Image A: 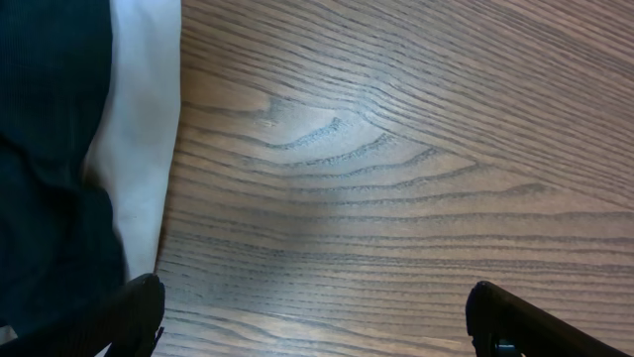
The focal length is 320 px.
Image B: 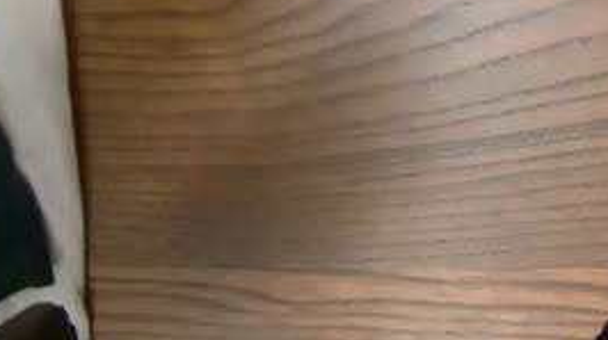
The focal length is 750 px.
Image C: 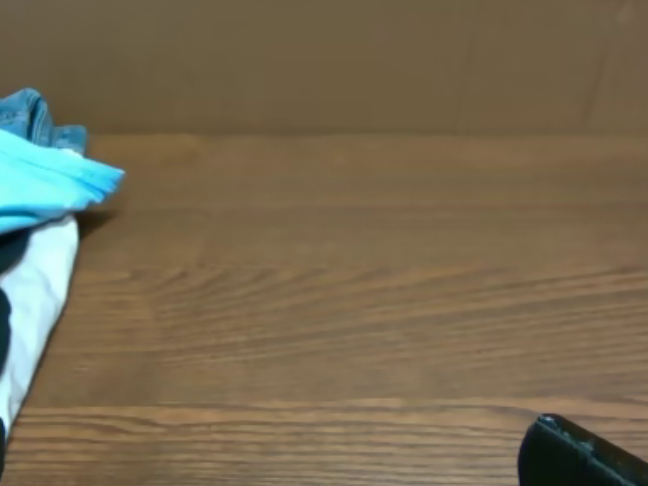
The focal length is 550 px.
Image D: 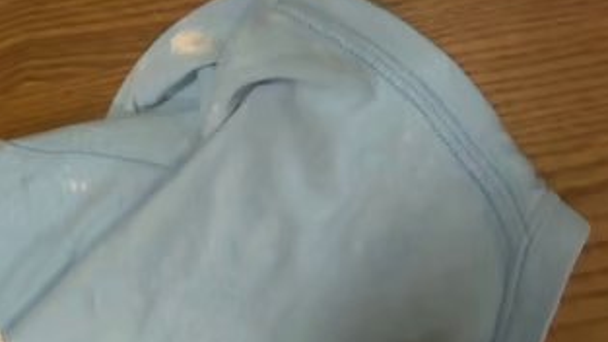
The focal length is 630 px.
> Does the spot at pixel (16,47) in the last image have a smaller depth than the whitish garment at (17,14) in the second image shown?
No
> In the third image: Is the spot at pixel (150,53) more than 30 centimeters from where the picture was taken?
Yes
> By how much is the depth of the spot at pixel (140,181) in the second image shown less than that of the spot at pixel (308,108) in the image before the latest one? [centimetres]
31.3 centimeters
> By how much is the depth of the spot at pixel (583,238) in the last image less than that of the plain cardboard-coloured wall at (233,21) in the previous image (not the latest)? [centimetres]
27.5 centimeters
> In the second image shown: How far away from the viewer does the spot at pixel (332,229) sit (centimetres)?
Approximately 28.7 centimeters
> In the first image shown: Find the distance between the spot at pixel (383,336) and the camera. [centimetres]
Approximately 20.7 centimeters
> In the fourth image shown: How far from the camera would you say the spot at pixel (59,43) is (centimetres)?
Approximately 29.6 centimeters
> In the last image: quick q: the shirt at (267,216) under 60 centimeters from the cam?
Yes
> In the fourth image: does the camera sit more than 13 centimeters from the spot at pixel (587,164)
Yes
